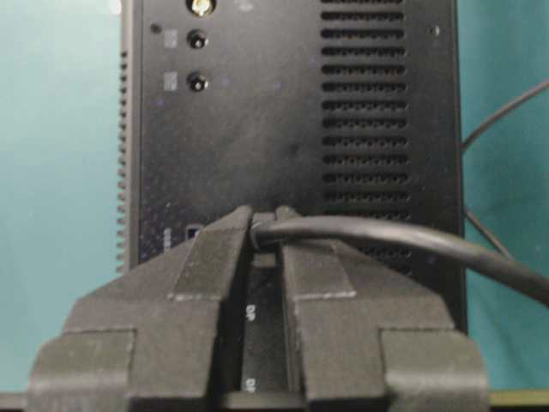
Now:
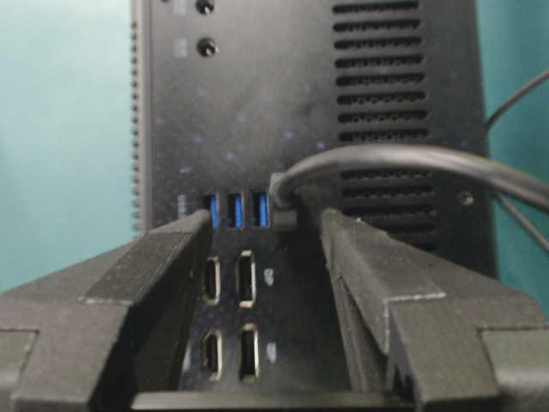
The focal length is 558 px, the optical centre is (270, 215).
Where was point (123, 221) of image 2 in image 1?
[88, 203]
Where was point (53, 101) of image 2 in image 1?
[12, 69]
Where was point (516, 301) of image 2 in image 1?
on the gripper
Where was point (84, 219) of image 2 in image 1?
[46, 198]
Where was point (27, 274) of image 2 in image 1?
out of view
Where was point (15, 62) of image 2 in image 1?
out of view
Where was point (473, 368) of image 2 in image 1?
on the gripper
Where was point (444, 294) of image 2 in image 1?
on the gripper
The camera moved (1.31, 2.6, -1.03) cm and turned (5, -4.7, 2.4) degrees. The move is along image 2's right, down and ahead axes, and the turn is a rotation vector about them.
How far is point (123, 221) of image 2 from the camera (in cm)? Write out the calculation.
Match in image 1: (88, 203)
Lens distortion: small
Without the rotation = (88, 203) rotated by (-5, 4.7, -2.4) degrees = (138, 258)
Parallax in y = 258 - 221 = 37 px
Pixels from centre = 258 - 215 = 43 px
Depth = (focal length * move down - pixels from centre * move ahead) / parallax = (558 * 2.6 - 43 * (-1.03)) / 37 = (1450.8 - (-44.29)) / 37 = 1495.09 / 37 = 40.4 cm
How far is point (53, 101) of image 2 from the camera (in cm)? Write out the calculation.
Match in image 1: (12, 69)
Lens distortion: small
Without the rotation = (12, 69) rotated by (-5, 4.7, -2.4) degrees = (65, 133)
Parallax in y = 133 - 101 = 32 px
Pixels from centre = 133 - 215 = -82 px
Depth = (focal length * move down - pixels from centre * move ahead) / parallax = (558 * 2.6 - (-82) * (-1.03)) / 32 = (1450.8 - 84.46) / 32 = 1366.34 / 32 = 42.7 cm
